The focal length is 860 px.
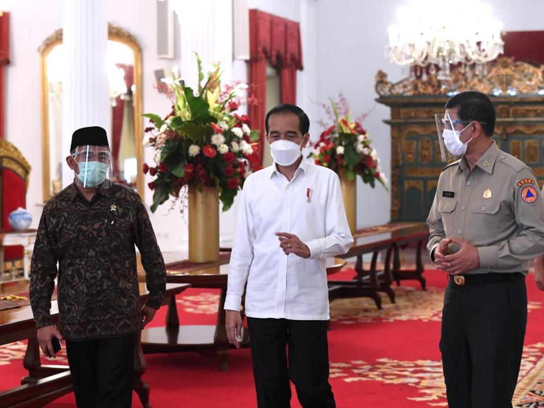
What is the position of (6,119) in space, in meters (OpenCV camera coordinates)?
(-4.06, -1.29, 13.12)

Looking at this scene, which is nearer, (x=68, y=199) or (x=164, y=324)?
(x=68, y=199)

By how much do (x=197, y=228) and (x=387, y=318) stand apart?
2.65m

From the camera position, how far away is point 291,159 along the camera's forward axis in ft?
10.4

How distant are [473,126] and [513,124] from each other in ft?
37.6

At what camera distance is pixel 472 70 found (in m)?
14.1

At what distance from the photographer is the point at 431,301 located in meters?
8.78

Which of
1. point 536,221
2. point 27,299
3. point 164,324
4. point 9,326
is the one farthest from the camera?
point 164,324

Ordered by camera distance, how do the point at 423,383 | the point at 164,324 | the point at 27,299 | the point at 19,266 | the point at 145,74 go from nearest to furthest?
1. the point at 27,299
2. the point at 423,383
3. the point at 164,324
4. the point at 19,266
5. the point at 145,74

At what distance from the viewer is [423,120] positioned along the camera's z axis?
14263mm

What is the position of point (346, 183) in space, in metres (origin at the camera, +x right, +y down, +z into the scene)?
(0.70, -0.19, 8.13)

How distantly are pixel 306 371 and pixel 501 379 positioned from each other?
69 cm

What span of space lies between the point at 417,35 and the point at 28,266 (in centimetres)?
640

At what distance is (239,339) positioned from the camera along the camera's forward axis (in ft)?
10.4

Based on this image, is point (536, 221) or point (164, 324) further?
point (164, 324)

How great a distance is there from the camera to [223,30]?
1056 centimetres

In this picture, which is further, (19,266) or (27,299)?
(19,266)

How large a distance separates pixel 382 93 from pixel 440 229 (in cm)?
1140

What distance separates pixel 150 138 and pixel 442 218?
2.98m

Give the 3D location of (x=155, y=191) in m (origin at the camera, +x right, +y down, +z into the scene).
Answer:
(-0.78, -0.08, 5.76)

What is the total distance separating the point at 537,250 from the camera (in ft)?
9.63

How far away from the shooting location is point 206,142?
566 centimetres

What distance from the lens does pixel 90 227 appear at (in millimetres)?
3100
